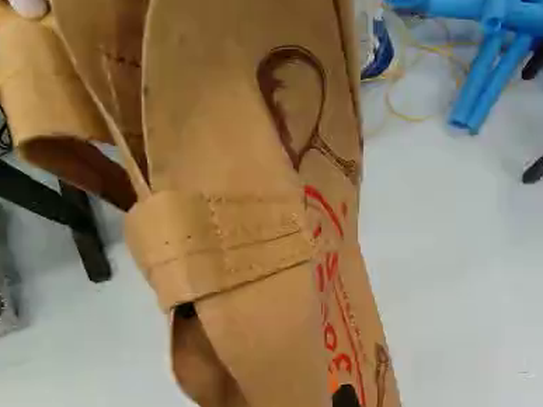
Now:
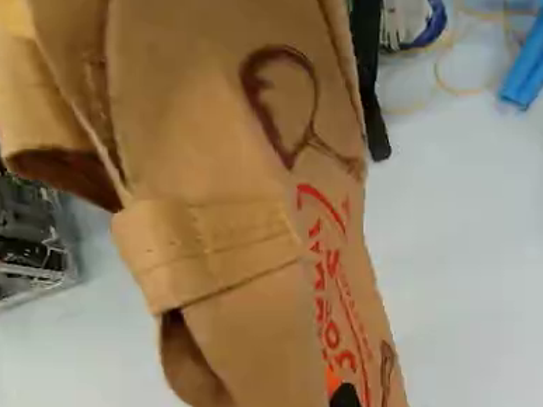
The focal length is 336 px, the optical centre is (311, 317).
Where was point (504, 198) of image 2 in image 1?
[464, 218]
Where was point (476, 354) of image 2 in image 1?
[453, 377]
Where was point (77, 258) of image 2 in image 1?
[15, 302]
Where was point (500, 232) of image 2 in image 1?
[464, 251]
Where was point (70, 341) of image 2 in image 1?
[8, 395]
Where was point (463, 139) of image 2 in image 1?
[419, 163]
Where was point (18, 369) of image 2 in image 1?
out of view
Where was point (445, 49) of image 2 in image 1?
[394, 79]
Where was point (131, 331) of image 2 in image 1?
[78, 379]
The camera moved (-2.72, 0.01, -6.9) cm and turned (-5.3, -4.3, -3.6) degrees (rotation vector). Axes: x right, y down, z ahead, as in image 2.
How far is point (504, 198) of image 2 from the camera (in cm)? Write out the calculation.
In image 1: (464, 218)
Lens distortion: small
With the camera's turn undone = (464, 218) rotated by (5.3, 4.3, 3.6) degrees = (509, 190)
Shift in y = 190 - 198 = -8 px, too small to triangulate
Depth by eye ≈ 108.9 cm
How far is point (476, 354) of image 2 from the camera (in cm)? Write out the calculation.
In image 1: (453, 377)
Lens distortion: small
With the camera's turn undone = (453, 377) rotated by (5.3, 4.3, 3.6) degrees = (478, 357)
Shift in y = 357 - 354 = 3 px, too small to triangulate
Depth by eye ≈ 109.6 cm
